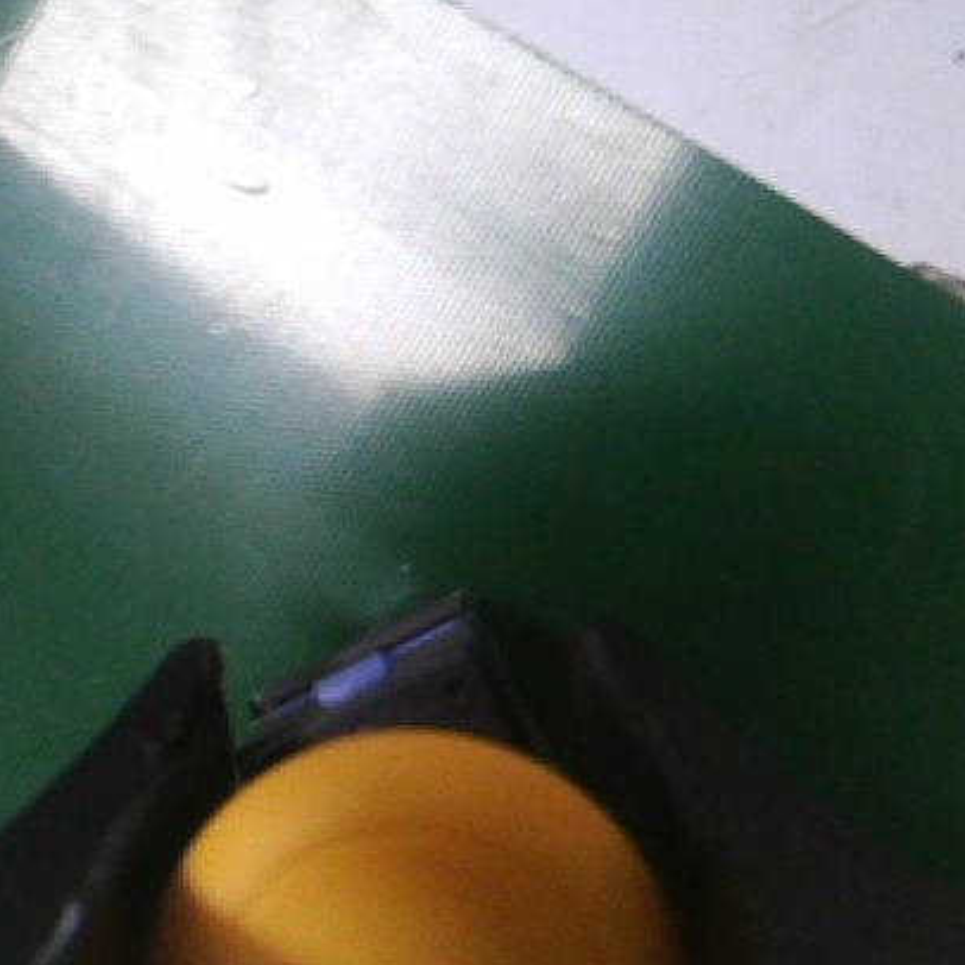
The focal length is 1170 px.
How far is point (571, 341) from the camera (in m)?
0.161
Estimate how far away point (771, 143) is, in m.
0.225
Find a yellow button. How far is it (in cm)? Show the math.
Location: (400, 866)
Edge pixels: (181, 866), (645, 866)
Span in pixels = 645 - 181 = 464 px
Actual span: about 3.3 cm
Depth = focal length * actual span / span in pixels = 1170 * 3.3 / 464 = 8.3 cm
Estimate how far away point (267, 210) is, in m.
0.166
